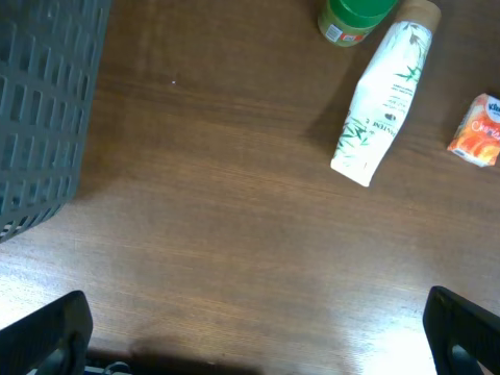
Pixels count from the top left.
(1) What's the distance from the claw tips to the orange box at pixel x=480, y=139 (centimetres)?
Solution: 41
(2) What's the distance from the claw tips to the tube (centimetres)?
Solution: 36
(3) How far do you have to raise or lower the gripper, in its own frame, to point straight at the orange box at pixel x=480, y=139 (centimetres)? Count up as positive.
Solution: -5
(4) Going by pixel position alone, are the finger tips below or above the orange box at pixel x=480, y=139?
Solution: below
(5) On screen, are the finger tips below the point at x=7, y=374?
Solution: no
